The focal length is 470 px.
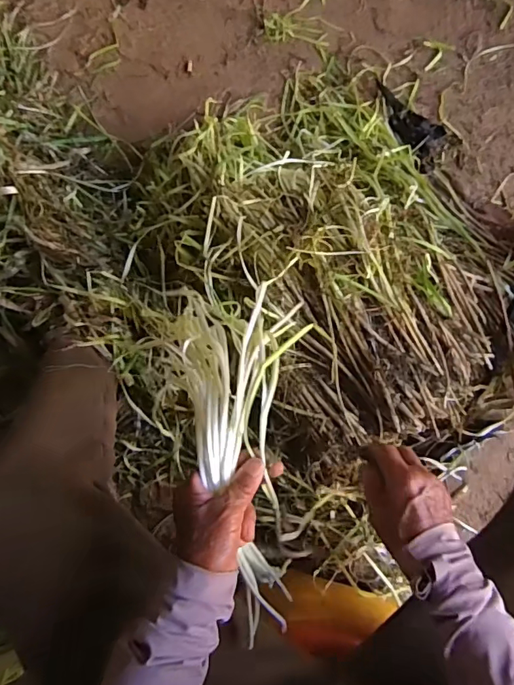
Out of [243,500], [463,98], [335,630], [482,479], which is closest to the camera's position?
[243,500]

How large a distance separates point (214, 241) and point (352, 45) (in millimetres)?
607

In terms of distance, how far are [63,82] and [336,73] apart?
0.574 metres

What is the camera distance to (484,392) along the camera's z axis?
0.739 m

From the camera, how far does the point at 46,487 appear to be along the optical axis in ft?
1.595

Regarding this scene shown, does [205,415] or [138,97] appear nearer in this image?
[205,415]

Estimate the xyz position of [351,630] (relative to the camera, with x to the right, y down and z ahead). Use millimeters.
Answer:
(115, 345, 566)

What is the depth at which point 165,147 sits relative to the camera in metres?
0.861

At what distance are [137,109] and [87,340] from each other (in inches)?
21.40

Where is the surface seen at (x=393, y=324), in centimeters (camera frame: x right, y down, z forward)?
(19.2, -2.5, 64.3)

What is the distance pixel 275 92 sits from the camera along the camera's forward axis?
946 millimetres

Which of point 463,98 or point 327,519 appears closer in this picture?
point 327,519

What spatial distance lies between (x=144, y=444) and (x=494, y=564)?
1.757ft

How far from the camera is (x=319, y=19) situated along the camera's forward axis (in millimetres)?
982

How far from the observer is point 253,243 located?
67.2cm

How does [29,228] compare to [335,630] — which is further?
[29,228]

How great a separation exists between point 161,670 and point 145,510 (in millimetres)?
451

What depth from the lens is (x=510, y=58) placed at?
0.908m

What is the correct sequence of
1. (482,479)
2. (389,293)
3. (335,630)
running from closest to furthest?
1. (335,630)
2. (389,293)
3. (482,479)

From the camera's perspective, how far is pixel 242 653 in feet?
1.508

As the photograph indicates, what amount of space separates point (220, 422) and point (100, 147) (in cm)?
73.8

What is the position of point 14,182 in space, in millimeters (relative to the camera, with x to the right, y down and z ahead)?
(-399, -268, 801)

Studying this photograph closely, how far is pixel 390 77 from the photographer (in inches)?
36.60
